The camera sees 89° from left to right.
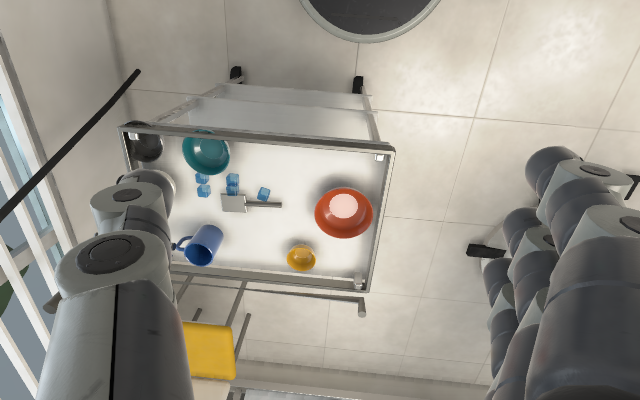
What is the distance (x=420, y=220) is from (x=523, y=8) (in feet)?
3.574

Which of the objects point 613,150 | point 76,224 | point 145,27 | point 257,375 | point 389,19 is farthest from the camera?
point 257,375

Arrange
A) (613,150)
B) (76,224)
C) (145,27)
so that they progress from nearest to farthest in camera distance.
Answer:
(76,224) → (145,27) → (613,150)

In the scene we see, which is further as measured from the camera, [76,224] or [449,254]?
[449,254]

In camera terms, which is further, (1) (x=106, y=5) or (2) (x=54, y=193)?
(1) (x=106, y=5)

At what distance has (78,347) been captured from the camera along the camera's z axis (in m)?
0.070

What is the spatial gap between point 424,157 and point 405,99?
1.058 ft

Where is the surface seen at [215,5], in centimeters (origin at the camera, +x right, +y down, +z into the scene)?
(-45.9, -85.4, 142.9)

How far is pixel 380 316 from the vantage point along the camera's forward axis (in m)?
2.274

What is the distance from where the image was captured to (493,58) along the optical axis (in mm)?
1454

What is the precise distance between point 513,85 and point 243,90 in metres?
1.219

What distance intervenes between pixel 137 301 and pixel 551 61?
6.062 ft

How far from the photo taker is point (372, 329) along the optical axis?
7.683 ft

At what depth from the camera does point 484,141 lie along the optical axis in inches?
64.36

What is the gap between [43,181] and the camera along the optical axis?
1181 mm

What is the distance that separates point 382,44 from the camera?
1457 millimetres

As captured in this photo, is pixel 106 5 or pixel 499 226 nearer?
pixel 106 5

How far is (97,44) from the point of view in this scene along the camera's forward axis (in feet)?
4.678

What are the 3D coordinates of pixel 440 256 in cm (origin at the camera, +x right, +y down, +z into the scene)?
(73.8, 34.6, 199.2)

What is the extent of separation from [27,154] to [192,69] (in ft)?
2.481

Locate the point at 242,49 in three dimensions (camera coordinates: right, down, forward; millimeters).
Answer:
(-359, -697, 1507)

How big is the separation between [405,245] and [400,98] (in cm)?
87.5

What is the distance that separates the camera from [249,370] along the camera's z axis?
253.1 cm
